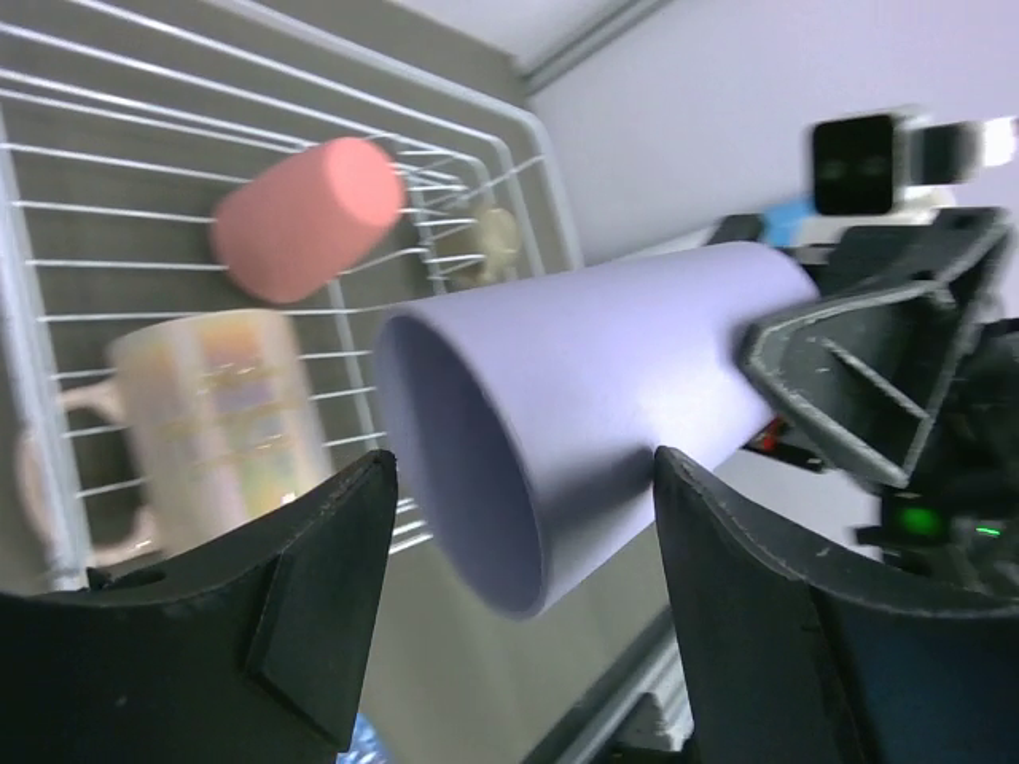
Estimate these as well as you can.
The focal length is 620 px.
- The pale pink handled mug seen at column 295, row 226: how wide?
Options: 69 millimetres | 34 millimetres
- 69 millimetres
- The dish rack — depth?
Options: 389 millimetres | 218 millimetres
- 389 millimetres
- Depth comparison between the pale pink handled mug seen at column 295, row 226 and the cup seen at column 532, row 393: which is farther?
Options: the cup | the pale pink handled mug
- the pale pink handled mug
